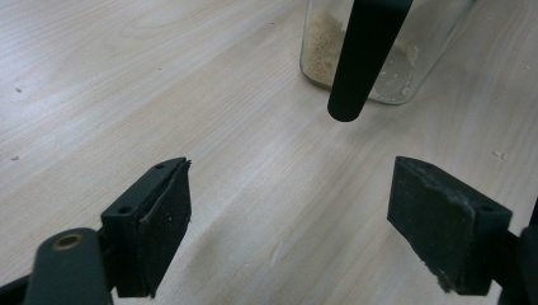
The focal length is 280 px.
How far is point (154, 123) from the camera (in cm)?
15.2
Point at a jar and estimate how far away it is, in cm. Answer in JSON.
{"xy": [395, 70], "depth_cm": 14.3}
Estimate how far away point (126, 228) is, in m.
0.061
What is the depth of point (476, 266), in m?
0.062
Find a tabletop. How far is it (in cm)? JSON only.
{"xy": [128, 83], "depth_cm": 16.8}
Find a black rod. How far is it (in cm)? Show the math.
Position in the image: (360, 57)
Endpoints: (343, 46), (382, 64)
Apparent size = sqrt((382 - 343)**2 + (64 - 46)**2) = 43 px
Physical size ~ 1.7 cm
Distance = focal length * physical size / apparent size = 280 * 1.7 / 43 = 11.1 cm
